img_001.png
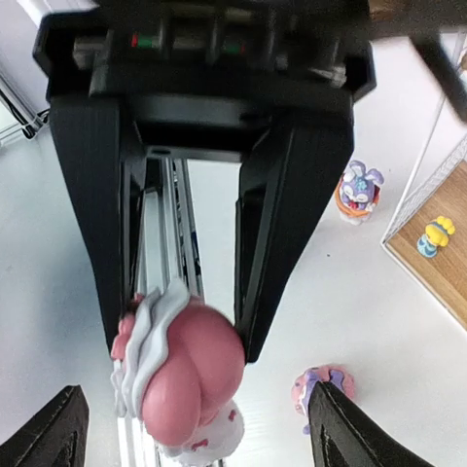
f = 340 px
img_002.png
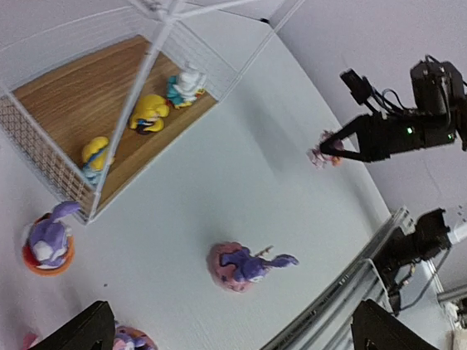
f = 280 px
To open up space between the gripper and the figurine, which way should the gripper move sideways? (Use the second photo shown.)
right
